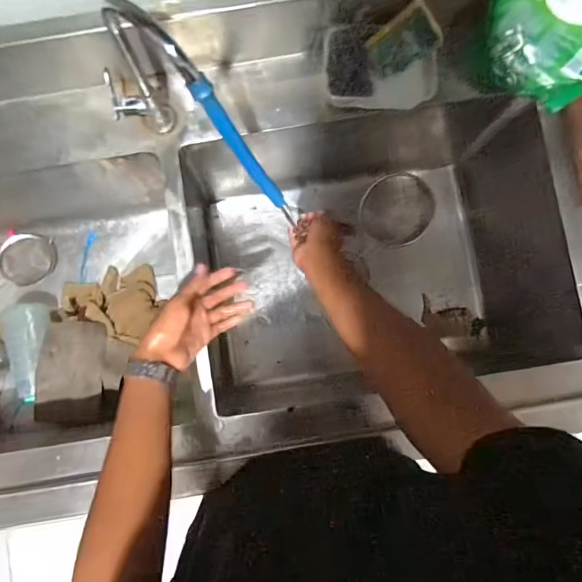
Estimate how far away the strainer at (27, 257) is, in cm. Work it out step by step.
Edge pixels: (0, 260), (57, 260)
Actual size ≈ 13.5 cm
Size in the image = 57 - 0 = 57 px
Focal length ≈ 410 px
Depth = focal length × actual size / size in the image = 410 × 13.5 / 57 = 97.1 cm
